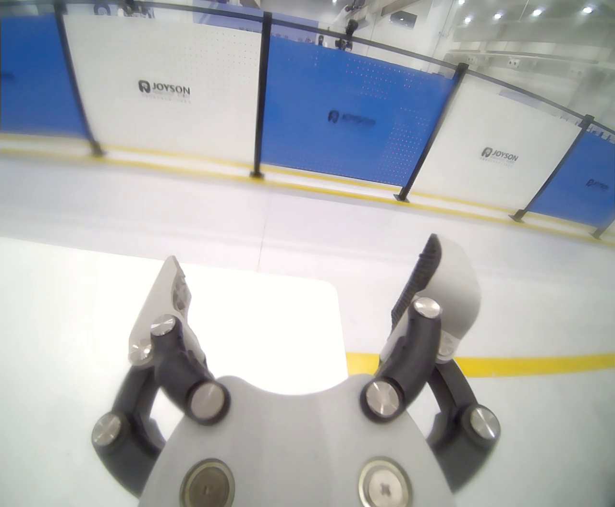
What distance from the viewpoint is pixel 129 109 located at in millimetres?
1764

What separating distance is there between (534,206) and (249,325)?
3.406 metres

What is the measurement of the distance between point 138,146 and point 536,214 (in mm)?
4205

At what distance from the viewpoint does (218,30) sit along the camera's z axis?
1463mm

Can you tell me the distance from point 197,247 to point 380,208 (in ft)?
4.935

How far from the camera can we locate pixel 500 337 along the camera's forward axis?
1222 mm

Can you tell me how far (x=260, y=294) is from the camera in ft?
1.455

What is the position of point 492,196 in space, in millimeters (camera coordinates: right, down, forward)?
(1995, -484, 2355)

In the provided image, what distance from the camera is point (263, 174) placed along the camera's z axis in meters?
2.116

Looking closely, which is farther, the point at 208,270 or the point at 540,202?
the point at 540,202

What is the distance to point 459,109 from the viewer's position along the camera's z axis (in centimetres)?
182.2

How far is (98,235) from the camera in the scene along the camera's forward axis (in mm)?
1307

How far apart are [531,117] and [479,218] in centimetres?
95.1

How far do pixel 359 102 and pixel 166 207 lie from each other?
1.640 m

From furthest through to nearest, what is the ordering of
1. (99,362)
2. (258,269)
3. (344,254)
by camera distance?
(344,254) → (258,269) → (99,362)

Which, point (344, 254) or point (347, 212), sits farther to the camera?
point (347, 212)

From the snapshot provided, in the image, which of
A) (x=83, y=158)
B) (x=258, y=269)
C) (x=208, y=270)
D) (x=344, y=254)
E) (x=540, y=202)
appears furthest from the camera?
(x=540, y=202)

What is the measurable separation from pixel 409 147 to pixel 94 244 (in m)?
2.402

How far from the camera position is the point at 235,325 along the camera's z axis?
1.281 feet

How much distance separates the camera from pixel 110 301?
382 mm

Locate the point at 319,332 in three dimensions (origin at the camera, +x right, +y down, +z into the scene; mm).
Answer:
(28, 160, 405)

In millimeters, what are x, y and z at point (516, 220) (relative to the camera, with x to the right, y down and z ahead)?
(2297, -233, 2369)

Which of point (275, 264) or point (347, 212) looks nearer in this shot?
point (275, 264)
